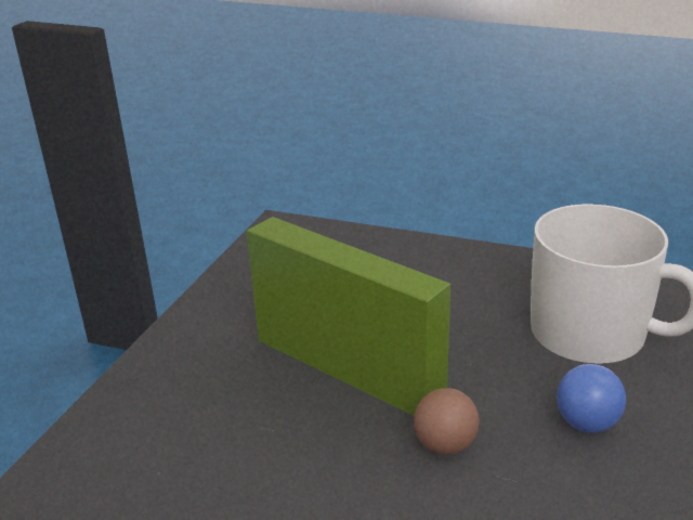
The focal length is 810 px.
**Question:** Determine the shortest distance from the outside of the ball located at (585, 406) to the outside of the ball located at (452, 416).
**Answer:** 53 millimetres

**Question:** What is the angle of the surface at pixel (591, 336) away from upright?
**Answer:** 3°

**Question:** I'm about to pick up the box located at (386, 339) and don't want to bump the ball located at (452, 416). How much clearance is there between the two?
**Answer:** 5 millimetres

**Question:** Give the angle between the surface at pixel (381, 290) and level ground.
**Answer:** 89°

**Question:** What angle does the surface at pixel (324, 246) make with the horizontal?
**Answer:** 0°

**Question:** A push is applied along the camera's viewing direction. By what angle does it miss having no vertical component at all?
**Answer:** 30°

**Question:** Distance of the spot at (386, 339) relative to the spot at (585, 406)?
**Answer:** 130 millimetres

